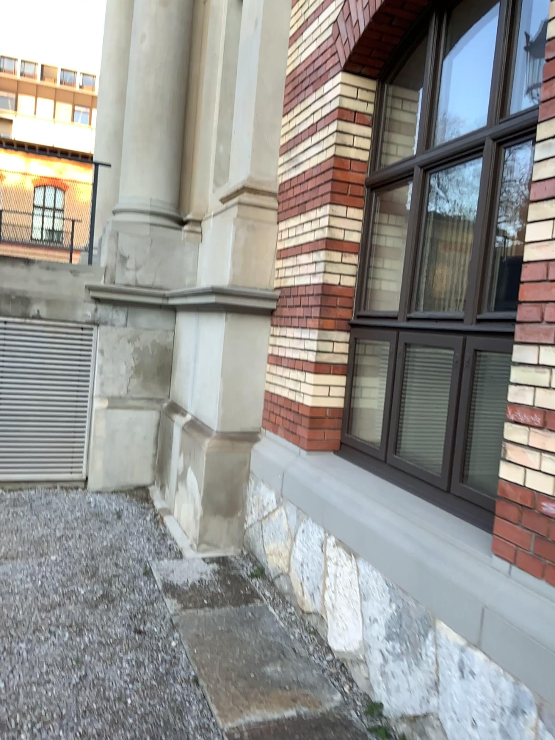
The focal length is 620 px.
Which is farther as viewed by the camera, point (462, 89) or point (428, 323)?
point (462, 89)

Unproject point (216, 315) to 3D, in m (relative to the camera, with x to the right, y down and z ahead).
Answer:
(-0.45, -0.35, 4.66)

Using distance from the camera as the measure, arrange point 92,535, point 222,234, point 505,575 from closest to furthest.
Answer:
point 505,575
point 92,535
point 222,234

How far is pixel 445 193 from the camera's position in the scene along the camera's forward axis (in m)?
4.30

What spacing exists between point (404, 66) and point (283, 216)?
1274mm

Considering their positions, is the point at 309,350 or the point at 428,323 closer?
the point at 428,323

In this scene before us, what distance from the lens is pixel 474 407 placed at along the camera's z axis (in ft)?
9.36

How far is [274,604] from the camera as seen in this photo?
3.59 m

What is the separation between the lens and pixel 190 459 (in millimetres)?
4703

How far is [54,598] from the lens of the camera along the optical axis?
3.52m

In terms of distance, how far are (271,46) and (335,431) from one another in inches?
112

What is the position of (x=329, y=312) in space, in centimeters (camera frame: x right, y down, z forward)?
(33, -31, 384)

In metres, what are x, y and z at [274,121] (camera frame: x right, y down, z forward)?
(-0.01, -1.76, 4.51)

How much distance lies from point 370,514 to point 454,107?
3265mm

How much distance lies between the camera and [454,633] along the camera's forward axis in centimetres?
227

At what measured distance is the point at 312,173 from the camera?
4070 mm

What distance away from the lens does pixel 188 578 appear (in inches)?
154

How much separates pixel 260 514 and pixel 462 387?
1917 mm

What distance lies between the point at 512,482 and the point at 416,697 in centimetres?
98

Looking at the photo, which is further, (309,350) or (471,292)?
(309,350)

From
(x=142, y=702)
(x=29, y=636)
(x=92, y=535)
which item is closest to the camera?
(x=142, y=702)

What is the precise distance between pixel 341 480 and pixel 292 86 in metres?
2.89

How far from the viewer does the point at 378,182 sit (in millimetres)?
3748
